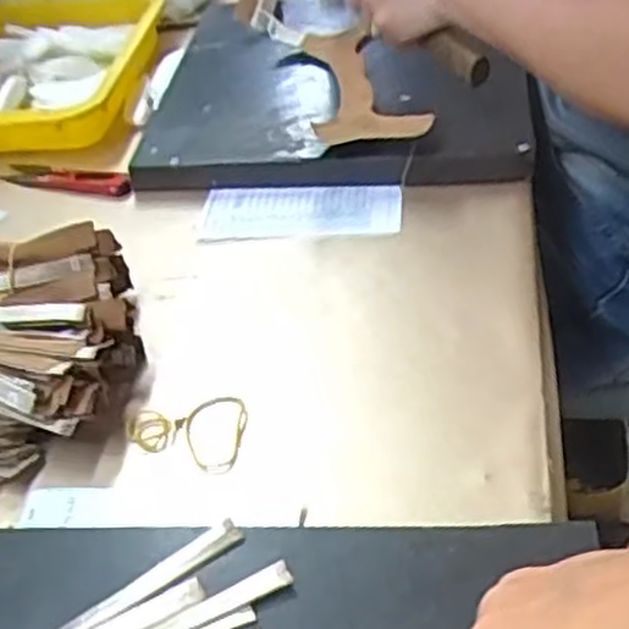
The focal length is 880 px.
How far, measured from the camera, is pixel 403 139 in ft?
2.058

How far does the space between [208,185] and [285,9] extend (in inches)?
10.60

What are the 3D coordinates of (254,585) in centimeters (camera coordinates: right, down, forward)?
(-2.6, 11.7, 37.3)

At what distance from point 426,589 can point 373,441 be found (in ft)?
0.381

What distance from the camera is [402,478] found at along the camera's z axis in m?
0.447

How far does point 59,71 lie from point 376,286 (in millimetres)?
410

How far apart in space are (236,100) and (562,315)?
12.26 inches

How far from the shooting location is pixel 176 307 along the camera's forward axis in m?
0.584

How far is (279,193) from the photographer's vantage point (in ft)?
2.182

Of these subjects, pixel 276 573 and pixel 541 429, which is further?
pixel 541 429

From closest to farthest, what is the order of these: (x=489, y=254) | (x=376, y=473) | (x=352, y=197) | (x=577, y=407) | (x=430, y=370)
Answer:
(x=376, y=473) < (x=430, y=370) < (x=489, y=254) < (x=352, y=197) < (x=577, y=407)

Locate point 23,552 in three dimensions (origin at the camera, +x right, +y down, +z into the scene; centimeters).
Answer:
(-13.5, 11.2, 41.2)

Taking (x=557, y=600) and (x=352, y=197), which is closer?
(x=557, y=600)

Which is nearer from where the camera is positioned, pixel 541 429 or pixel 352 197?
pixel 541 429

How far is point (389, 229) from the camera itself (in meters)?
0.615

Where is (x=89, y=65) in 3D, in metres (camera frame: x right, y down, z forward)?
(-0.198, -0.218, 0.827)

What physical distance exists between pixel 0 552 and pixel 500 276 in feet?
1.085

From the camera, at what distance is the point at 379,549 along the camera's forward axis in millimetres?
385

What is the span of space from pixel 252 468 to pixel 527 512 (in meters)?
0.142

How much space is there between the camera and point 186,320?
1.872 ft

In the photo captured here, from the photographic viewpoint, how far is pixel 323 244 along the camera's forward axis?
607mm

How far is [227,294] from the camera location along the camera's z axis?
0.583 meters

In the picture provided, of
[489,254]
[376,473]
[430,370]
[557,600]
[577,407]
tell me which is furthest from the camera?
[577,407]
